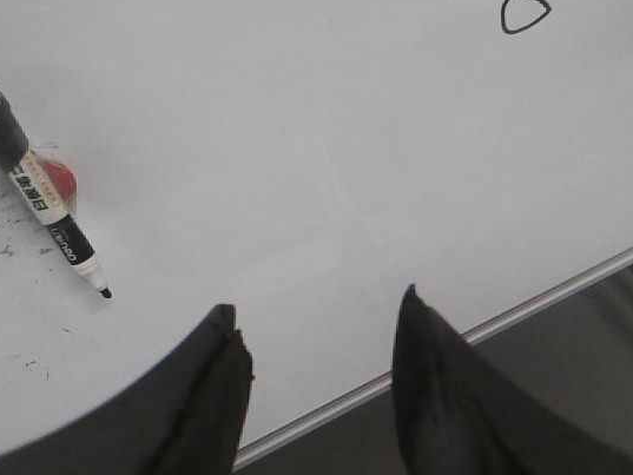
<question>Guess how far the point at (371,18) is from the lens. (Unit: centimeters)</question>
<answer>The point at (371,18) sits about 34.9 cm away.</answer>
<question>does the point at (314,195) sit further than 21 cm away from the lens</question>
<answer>Yep</answer>
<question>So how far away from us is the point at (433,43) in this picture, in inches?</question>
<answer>14.5 in or so.</answer>
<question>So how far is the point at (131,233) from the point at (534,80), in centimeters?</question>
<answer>My estimate is 29.1 cm.</answer>
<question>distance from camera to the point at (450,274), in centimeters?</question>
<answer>Maybe 46.0 cm.</answer>
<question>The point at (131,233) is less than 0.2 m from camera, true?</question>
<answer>Nope</answer>
